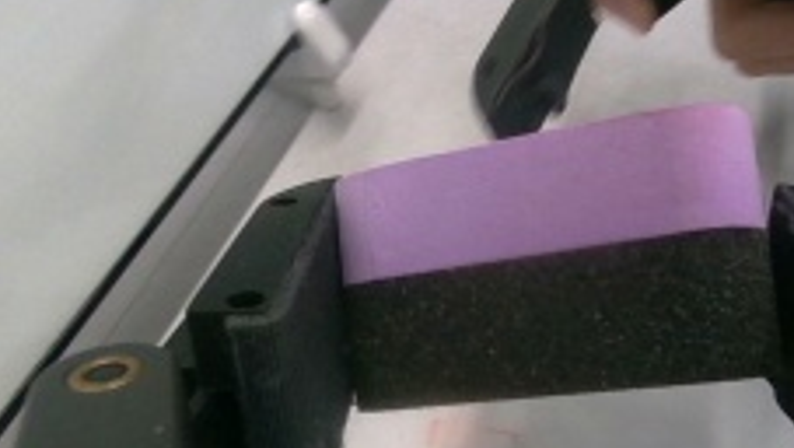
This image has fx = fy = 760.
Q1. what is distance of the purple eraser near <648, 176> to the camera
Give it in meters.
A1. 0.099 m

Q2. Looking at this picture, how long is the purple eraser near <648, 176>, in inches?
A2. 2.2 in

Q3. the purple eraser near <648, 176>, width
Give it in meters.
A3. 0.016 m

